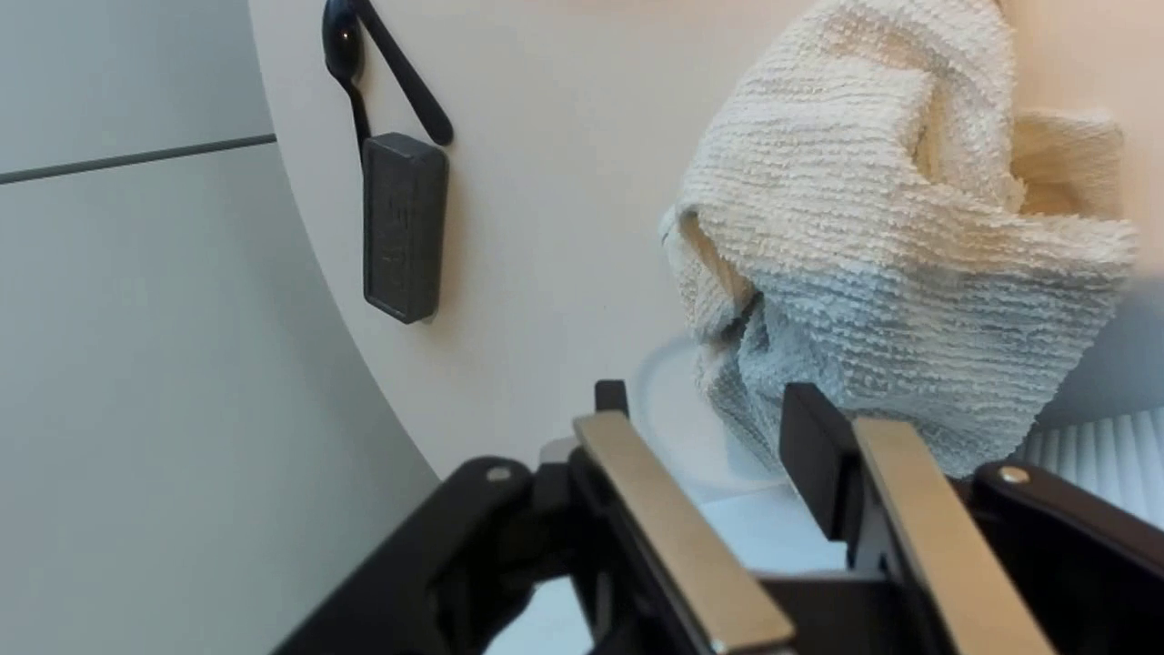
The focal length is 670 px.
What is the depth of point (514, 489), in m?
0.11
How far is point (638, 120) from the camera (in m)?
0.36
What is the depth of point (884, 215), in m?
0.22
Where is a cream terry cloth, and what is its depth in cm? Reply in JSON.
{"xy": [872, 227], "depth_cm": 22.5}
